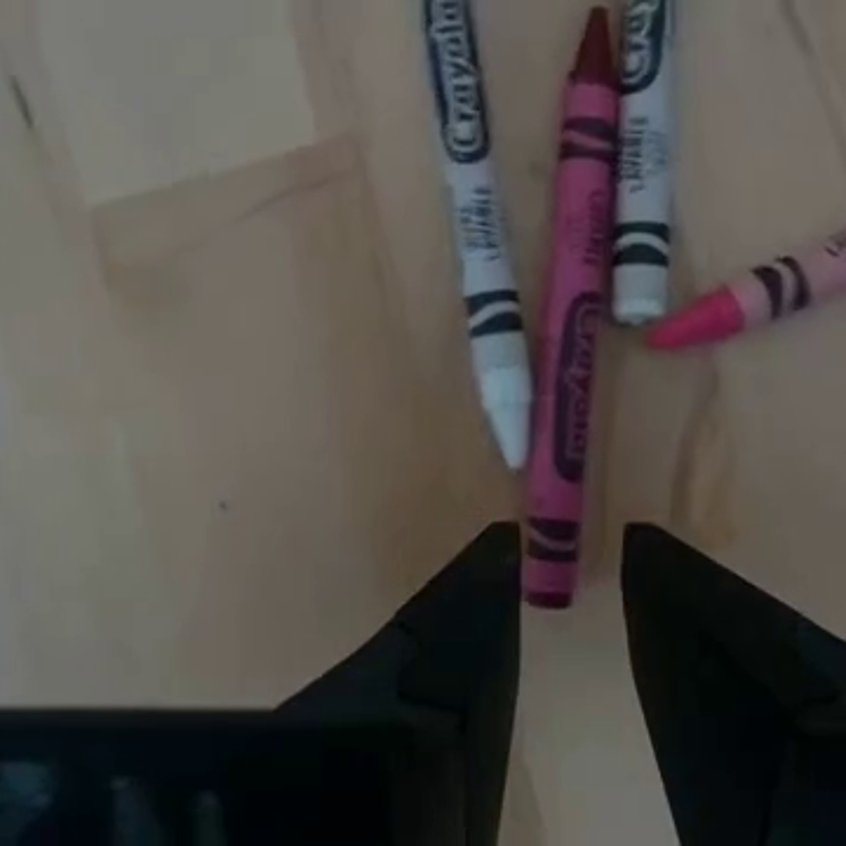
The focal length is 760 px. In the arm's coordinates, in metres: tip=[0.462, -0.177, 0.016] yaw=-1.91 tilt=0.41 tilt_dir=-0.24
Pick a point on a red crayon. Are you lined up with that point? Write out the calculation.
Red crayon: pixel (569, 330)
Where the gripper would land: (583, 557)
Error right in the picture ~ -0.003 m
Error up in the picture ~ 0.035 m
Picture right, in the arm's axes = (cos(yaw), sin(yaw)) = (cos(-1.91), sin(-1.91)) = (-0.333, -0.943)
Picture up, in the arm's axes = (-sin(yaw), cos(yaw)) = (0.943, -0.333)
Move = error right * picture right + error up * picture up = -0.003 * (-0.333, -0.943) + 0.035 * (0.943, -0.333) = (0.034, -0.009) m
Goal = tip + move = (0.462, -0.177) + (0.034, -0.009) = (0.496, -0.186) m
Distance to move = sqrt(0.034**2 + (-0.009)**2) = 0.035 m
Lined up (within 0.02 m)? 0.035 >= 0.02, so no
